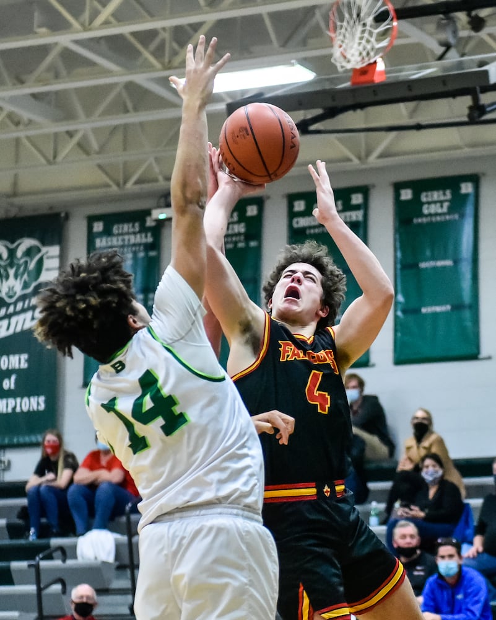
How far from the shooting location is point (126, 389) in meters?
3.43

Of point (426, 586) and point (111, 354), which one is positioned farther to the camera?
point (426, 586)

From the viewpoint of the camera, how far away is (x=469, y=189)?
44.8 feet

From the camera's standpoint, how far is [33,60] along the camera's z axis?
1364cm

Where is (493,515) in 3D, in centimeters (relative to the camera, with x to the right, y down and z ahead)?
(242, 202, 998)

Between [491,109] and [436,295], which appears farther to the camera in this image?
[436,295]

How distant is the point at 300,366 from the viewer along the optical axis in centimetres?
436

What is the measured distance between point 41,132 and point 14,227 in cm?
264

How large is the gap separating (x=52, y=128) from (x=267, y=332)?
32.9ft

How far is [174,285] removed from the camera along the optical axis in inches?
135

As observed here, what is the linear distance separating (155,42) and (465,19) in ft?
12.2

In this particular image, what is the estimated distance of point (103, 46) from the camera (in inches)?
480

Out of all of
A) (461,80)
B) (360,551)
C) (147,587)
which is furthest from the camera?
(461,80)

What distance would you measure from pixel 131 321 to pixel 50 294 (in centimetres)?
29

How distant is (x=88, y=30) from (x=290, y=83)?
2.64 meters

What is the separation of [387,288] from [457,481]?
6.65m

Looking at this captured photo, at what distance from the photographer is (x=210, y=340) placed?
4535 mm

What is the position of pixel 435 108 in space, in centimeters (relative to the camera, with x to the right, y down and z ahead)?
(249, -268, 1345)

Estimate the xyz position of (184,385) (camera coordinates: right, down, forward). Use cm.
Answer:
(-21, 25, 336)

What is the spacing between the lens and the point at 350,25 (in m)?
8.37

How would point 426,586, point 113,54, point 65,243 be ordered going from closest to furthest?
1. point 426,586
2. point 113,54
3. point 65,243

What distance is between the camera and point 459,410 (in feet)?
43.7

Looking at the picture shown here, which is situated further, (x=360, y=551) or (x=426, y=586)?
(x=426, y=586)
